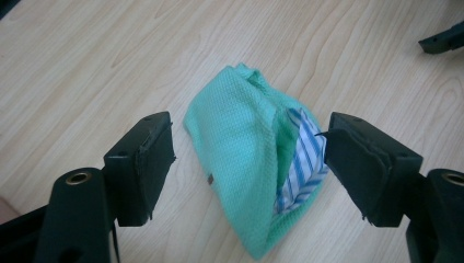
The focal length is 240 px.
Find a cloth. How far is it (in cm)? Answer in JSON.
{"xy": [242, 128], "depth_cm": 17.2}
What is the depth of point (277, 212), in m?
0.162
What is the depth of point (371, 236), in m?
0.182
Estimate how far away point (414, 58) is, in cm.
22.3
